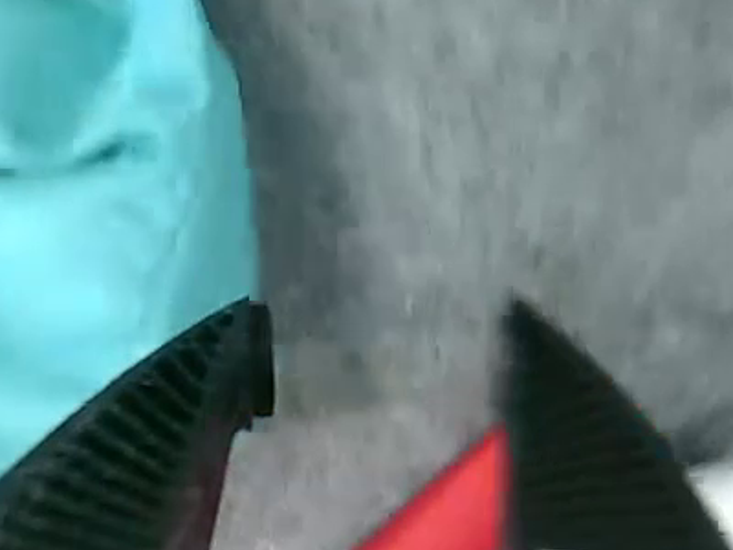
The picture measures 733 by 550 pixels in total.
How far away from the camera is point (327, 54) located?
0.608 ft

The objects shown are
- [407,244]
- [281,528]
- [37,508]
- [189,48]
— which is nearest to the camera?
[37,508]

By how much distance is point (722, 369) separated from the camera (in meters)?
0.233

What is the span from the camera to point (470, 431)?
241 millimetres

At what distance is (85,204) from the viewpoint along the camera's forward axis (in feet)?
0.593

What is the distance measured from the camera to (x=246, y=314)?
13.1cm

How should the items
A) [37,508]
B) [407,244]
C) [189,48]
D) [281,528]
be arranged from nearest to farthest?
[37,508]
[189,48]
[407,244]
[281,528]

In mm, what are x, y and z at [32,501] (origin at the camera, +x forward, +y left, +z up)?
(90, 36, -24)

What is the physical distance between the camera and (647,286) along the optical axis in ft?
0.719

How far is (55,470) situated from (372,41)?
12.2 centimetres

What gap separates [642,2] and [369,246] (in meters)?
0.084

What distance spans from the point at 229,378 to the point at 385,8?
9.9cm

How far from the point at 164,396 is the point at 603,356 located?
14.9 cm

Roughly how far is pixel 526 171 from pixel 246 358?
0.335ft

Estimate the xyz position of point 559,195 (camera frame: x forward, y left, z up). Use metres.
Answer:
(0.206, -0.047, 0.020)

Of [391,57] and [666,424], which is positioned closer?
[391,57]

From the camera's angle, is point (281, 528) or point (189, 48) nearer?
point (189, 48)

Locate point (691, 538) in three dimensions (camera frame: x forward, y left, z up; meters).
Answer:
(0.087, -0.032, -0.026)

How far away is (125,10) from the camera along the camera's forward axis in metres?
0.172

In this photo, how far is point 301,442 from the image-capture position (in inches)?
9.54

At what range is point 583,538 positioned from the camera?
0.286 feet

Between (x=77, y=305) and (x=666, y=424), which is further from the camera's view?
(x=666, y=424)

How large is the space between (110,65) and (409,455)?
13.7cm
